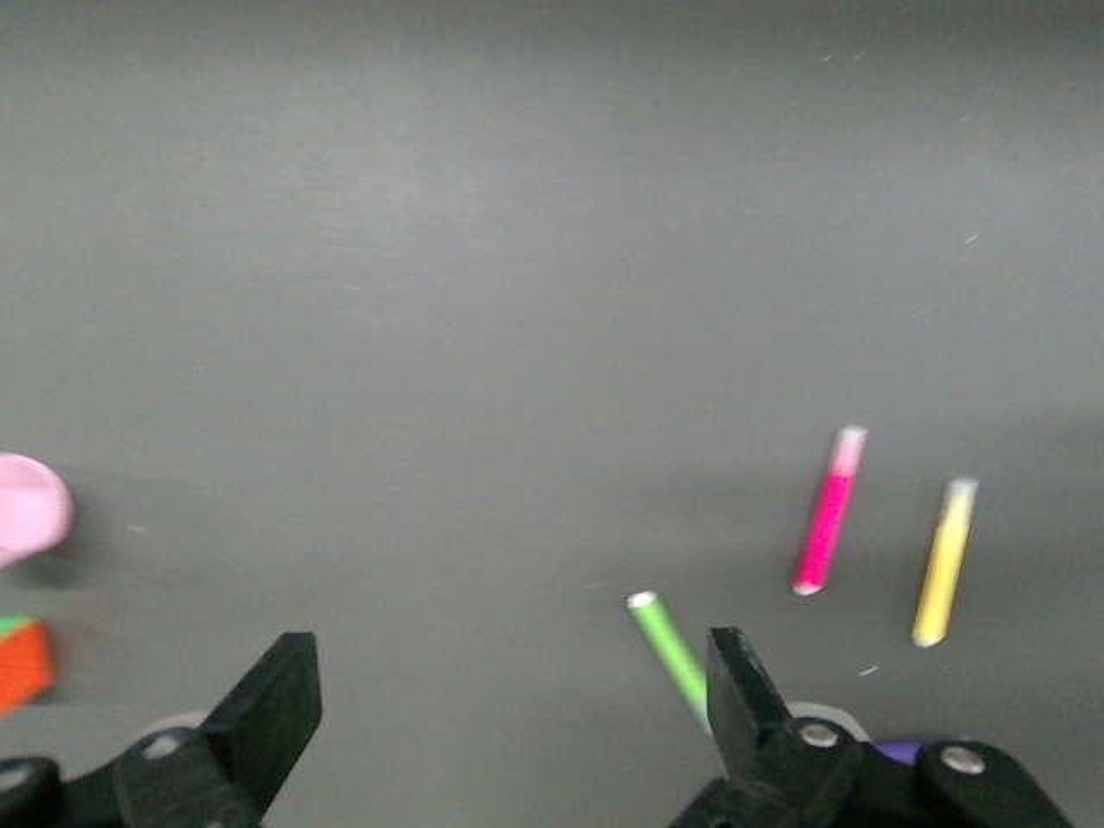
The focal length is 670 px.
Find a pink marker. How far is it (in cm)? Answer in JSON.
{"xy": [815, 564], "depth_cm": 51.0}
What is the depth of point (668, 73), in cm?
46.6
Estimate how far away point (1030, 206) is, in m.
0.47
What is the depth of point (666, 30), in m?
0.46
